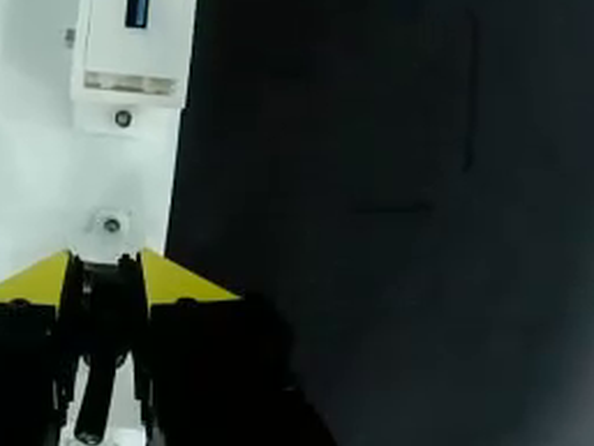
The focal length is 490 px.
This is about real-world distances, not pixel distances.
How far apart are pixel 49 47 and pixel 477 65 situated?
150mm

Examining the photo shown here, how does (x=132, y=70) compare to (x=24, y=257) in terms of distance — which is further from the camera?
(x=24, y=257)

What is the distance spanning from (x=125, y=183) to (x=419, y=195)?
0.103 meters

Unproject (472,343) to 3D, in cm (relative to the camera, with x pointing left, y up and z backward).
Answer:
(-8.3, -5.8, -21.2)

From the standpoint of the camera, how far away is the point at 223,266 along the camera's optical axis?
0.515 ft

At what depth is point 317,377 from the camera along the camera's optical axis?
18.4cm

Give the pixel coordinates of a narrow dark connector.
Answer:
(88,380)

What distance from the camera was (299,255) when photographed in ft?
0.543

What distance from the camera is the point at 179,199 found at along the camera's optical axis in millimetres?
145

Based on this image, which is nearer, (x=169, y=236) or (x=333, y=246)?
(x=169, y=236)

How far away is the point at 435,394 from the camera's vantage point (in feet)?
0.699

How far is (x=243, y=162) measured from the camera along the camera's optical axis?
0.491 ft

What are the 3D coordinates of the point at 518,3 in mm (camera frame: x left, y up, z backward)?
(-99, 78, -175)

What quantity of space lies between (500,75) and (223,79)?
0.113 metres

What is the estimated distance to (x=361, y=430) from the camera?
203 millimetres

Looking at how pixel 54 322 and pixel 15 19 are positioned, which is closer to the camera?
pixel 54 322

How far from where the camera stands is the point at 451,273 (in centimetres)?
19.5

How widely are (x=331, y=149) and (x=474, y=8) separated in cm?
8.0

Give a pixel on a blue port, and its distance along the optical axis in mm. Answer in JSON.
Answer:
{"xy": [135, 10], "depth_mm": 99}
